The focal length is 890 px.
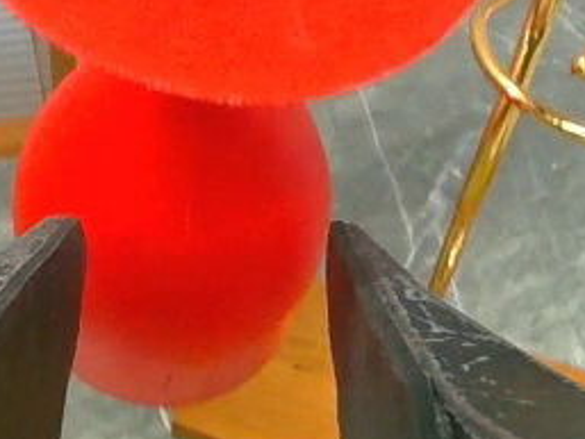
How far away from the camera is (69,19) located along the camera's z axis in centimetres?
9.8

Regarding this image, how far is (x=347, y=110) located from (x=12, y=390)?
23.07 inches

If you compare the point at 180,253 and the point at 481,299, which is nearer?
the point at 180,253

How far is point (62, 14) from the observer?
0.098 meters

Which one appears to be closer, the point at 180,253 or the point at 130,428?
the point at 180,253

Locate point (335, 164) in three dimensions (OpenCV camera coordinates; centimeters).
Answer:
(3.0, -4.0, 64.0)

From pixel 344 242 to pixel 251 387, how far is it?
1.228 ft

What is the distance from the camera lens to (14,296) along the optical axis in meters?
0.106

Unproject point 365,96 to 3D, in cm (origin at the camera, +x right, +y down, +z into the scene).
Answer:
(5.6, -9.6, 68.9)

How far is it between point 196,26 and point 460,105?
616mm

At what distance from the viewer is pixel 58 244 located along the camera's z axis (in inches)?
5.03

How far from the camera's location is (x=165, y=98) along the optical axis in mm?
167

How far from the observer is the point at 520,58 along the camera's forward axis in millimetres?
317

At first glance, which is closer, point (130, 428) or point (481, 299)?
point (130, 428)

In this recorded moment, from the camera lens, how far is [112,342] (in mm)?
204

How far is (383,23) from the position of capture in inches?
4.20

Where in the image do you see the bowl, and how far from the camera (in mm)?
(171, 242), 177 mm

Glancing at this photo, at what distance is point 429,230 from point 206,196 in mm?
452
